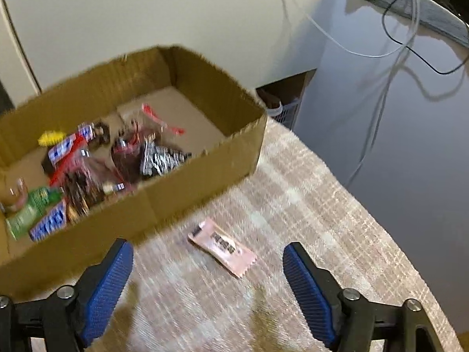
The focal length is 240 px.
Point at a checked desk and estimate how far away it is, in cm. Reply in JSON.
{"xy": [322, 215], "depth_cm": 18.5}
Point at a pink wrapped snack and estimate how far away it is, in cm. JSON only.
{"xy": [223, 247], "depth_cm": 16.9}
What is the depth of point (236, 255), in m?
0.17
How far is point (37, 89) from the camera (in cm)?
24.9
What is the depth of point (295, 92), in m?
0.65
